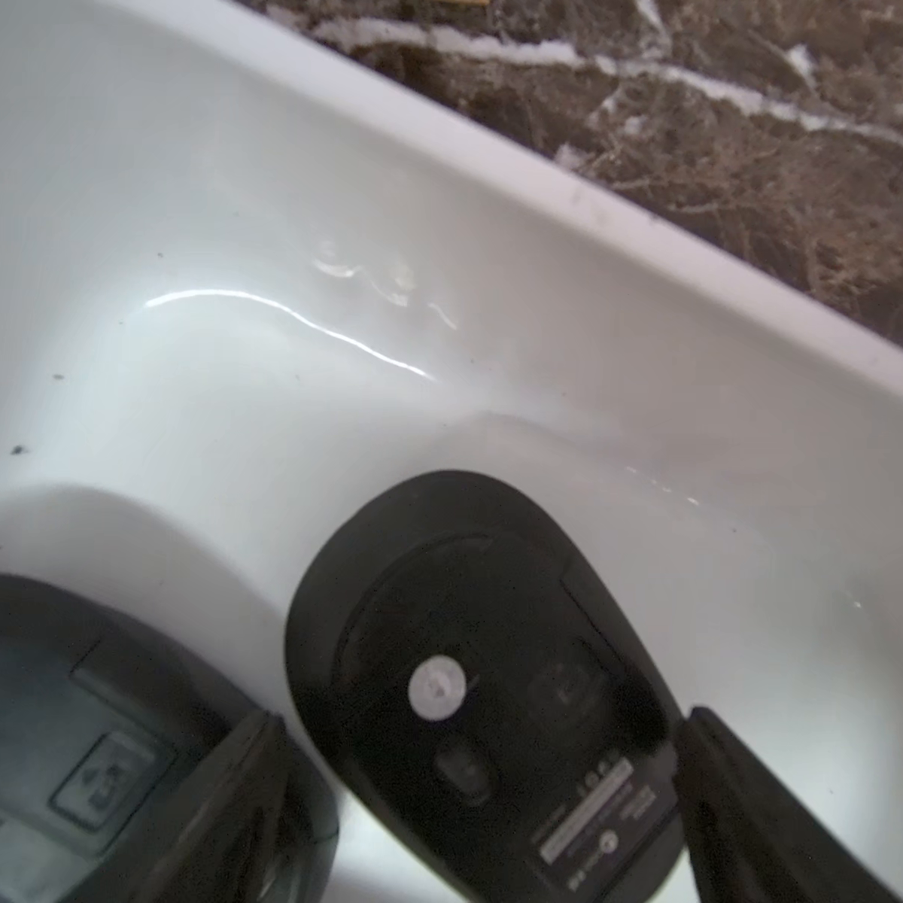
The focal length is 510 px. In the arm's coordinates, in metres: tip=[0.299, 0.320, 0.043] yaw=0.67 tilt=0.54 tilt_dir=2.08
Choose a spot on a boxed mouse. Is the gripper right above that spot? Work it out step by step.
Boxed mouse: at (491, 688)
Going straight down, the gripper lands at: (476, 741)
Gap right in the picture ≈ 0.003 m
Gap up in the picture ≈ 0.010 m
Picture right, in the arm's axes = (cos(yaw), sin(yaw)) = (cos(0.67), sin(0.67)) = (0.784, 0.621)
Picture up, in the arm's axes = (-sin(yaw), cos(yaw)) = (-0.621, 0.784)
Move = gap right · picture right + gap up · picture up = 0.003 · (0.784, 0.621) + 0.010 · (-0.621, 0.784) = (-0.004, 0.010) m
Target = tip + move = (0.299, 0.320) + (-0.004, 0.010) = (0.295, 0.330) m
Length of the move = √((-0.004)² + 0.010²) = 0.011 m
Lined up (within 0.02 m)? 0.011 < 0.02, so yes
